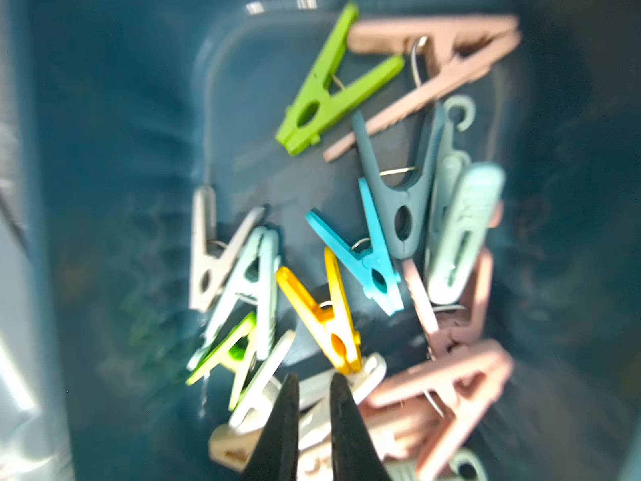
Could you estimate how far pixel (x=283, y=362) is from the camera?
13.8 centimetres
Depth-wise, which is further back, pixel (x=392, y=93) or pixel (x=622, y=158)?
pixel (x=392, y=93)
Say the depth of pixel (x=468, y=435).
12.0 centimetres
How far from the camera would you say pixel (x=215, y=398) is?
15.0 centimetres
